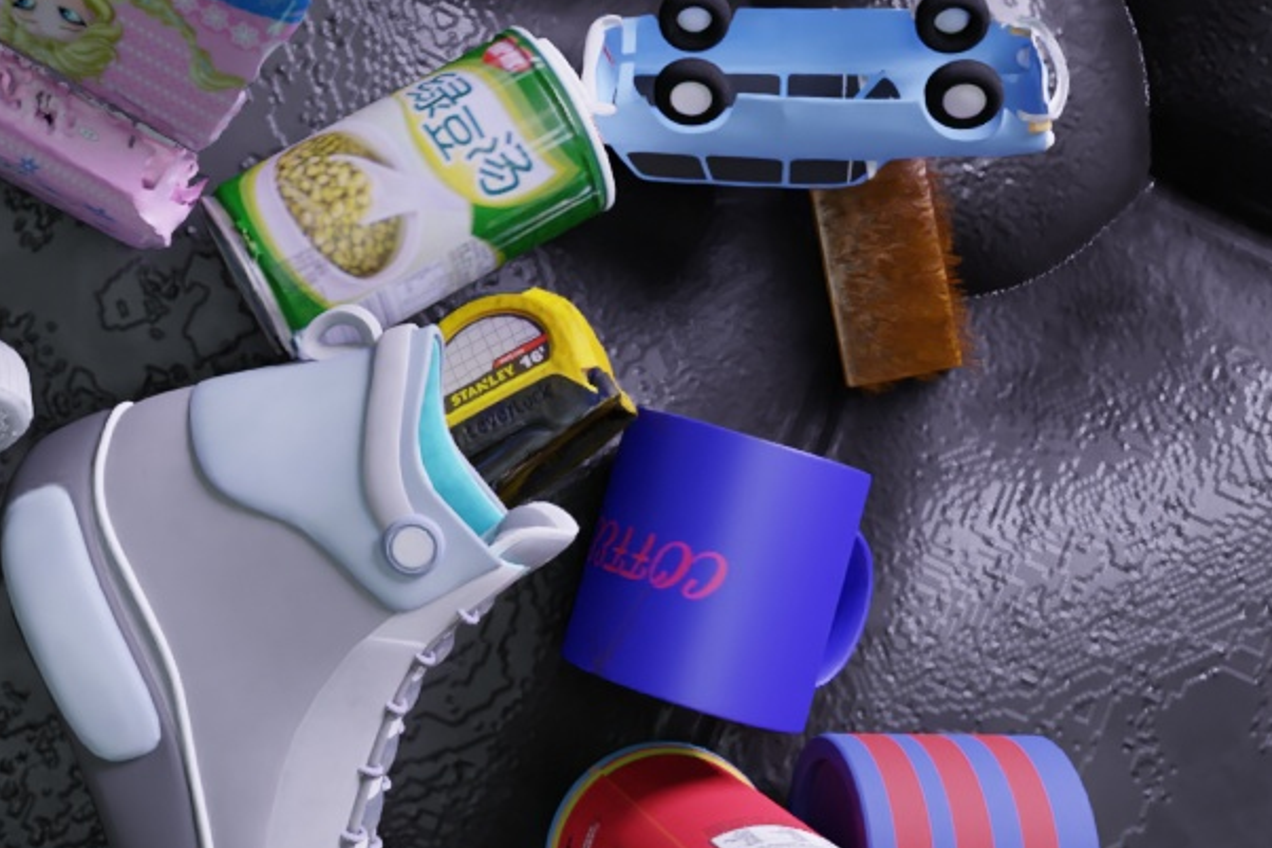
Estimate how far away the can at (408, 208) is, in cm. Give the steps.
Edge pixels: (237, 281), (586, 98)
Physical size parallel to the image plane ≈ 12.7 cm
Apparent size = √((586 − 237)² + (281 − 98)²) = 394 px
Focal length ≈ 1940 px
Distance from the camera = focal length × physical size ÷ apparent size = 1940 × 12.7 ÷ 394 = 62.5 cm
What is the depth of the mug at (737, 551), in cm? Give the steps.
Edge pixels: (592, 536), (866, 614)
Physical size parallel to the image plane ≈ 9.3 cm
Apparent size = √((866 − 592)² + (614 − 536)²) = 285 px
Distance from the camera = focal length × physical size ÷ apparent size = 1940 × 9.3 ÷ 285 = 63.3 cm
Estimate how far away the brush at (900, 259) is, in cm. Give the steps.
Edge pixels: (883, 166), (922, 380)
Physical size parallel to the image plane ≈ 7.5 cm
Apparent size = √((922 − 883)² + (380 − 166)²) = 218 px
Distance from the camera = focal length × physical size ÷ apparent size = 1940 × 7.5 ÷ 218 = 66.7 cm
